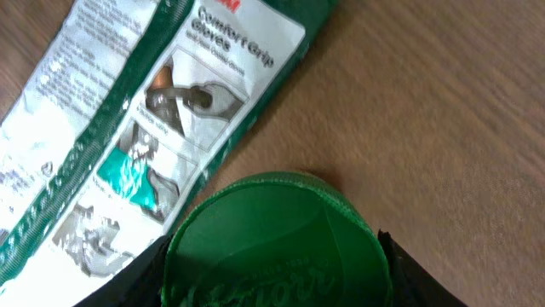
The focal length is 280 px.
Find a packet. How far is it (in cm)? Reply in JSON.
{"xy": [159, 75], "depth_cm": 15.2}
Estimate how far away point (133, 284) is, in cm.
6.5
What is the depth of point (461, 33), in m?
0.152
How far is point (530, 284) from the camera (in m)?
0.144
